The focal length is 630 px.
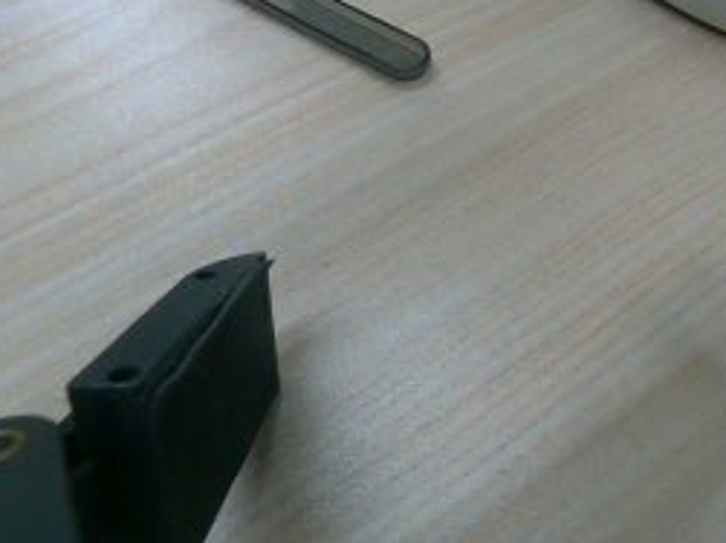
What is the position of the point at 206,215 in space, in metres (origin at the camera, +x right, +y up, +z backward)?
(-0.030, 0.011, -0.129)

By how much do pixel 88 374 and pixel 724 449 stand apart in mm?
93

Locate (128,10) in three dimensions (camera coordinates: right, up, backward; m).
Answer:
(-0.056, 0.063, -0.158)

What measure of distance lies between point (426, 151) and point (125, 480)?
0.09m

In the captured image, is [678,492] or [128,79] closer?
[678,492]

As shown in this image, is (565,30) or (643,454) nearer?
(643,454)

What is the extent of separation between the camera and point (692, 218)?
0.379 ft

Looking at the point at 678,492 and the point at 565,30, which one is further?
the point at 565,30

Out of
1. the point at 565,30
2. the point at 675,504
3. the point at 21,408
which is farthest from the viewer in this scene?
the point at 565,30

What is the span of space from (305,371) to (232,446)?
31 millimetres

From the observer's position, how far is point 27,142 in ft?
0.47

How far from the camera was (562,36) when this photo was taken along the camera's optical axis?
141 millimetres

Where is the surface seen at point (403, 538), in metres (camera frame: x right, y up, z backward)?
(0.007, -0.041, -0.098)

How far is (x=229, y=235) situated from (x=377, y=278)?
1.19 inches

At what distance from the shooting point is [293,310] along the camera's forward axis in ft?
0.39

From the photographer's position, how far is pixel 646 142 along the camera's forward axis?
0.12 metres

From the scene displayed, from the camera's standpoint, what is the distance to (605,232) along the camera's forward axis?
0.12 metres

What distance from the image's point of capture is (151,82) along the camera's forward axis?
5.76 inches

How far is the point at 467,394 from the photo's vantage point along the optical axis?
0.349 ft

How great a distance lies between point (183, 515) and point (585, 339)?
70mm

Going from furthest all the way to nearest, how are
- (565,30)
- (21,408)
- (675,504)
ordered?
(565,30) → (21,408) → (675,504)

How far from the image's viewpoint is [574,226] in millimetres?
118
